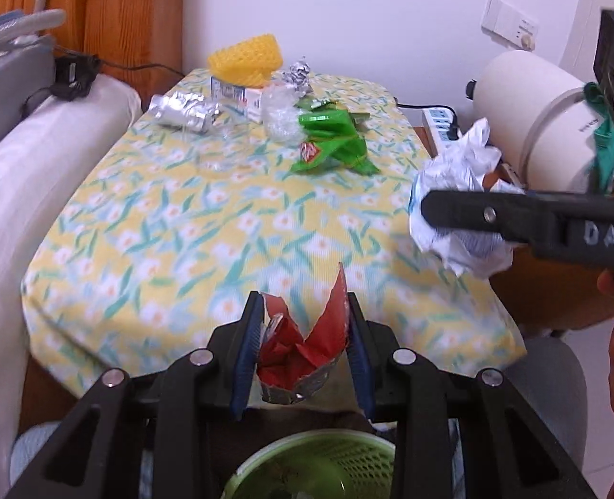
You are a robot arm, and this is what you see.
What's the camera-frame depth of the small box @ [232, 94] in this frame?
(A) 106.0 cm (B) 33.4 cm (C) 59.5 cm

(B)

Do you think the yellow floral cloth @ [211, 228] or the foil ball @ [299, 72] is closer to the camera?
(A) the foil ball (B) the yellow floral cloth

(B)

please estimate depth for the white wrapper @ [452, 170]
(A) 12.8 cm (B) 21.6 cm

(A)

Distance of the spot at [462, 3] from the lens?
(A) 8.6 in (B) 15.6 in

(B)

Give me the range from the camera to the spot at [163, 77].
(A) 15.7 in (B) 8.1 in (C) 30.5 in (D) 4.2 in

(A)

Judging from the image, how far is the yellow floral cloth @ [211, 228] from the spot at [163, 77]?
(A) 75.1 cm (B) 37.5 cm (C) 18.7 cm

(B)

